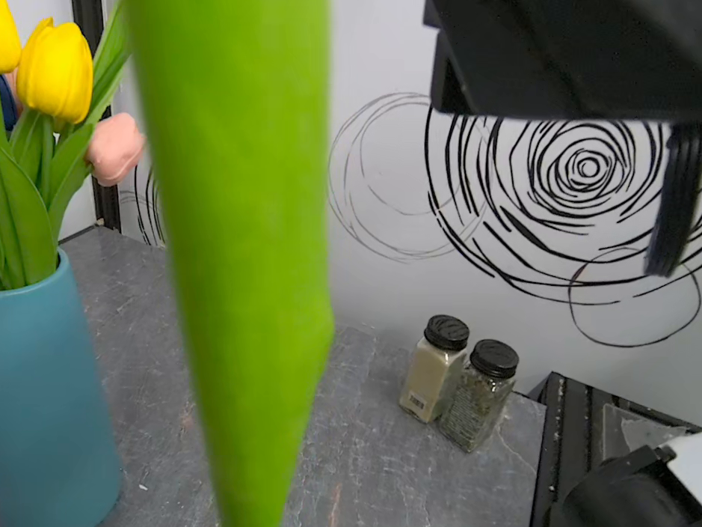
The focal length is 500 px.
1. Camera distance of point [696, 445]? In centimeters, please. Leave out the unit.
33.7
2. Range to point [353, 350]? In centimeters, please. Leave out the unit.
63.6
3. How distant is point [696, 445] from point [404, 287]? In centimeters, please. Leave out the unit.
39.9
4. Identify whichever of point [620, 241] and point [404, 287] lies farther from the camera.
point [404, 287]
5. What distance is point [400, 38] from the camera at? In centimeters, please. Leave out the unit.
59.7
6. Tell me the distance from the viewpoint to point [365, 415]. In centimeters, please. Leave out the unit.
54.4
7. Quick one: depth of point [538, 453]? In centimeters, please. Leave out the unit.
54.6
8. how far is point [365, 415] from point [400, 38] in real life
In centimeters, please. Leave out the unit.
38.8
